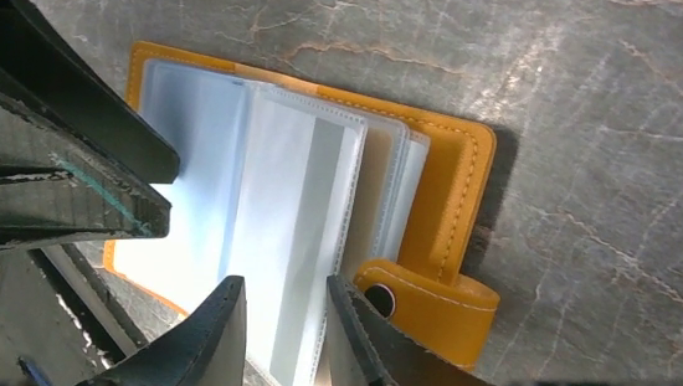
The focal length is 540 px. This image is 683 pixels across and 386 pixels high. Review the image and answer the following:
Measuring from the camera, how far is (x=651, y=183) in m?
0.131

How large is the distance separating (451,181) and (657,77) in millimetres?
52

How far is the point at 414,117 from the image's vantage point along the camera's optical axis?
0.157 meters

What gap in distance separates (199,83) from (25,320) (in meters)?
0.210

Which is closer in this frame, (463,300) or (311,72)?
(463,300)

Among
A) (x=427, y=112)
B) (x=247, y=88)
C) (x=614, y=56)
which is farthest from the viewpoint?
(x=247, y=88)

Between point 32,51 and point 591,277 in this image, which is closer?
point 591,277

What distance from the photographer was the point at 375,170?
0.494 ft

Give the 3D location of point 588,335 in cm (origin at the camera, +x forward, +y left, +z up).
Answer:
(14.0, -6.2, -3.6)

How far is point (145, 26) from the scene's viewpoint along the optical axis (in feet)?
0.733

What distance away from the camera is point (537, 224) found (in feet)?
0.475

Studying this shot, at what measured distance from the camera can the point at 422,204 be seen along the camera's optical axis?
15.3 cm

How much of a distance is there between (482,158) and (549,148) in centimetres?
1.6

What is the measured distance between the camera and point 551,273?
0.471ft

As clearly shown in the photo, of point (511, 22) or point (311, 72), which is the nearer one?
point (511, 22)

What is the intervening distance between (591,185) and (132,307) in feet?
0.668

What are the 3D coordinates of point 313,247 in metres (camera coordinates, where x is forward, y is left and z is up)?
(0.160, 0.009, -0.016)

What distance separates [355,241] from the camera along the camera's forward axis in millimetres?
154

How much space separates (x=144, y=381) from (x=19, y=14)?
0.489 feet

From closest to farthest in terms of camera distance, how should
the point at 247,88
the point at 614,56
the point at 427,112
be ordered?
the point at 614,56, the point at 427,112, the point at 247,88

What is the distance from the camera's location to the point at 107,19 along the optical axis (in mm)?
237

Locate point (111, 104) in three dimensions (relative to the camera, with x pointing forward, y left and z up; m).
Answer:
(0.187, 0.083, 0.032)

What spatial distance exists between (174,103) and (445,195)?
11.2 centimetres
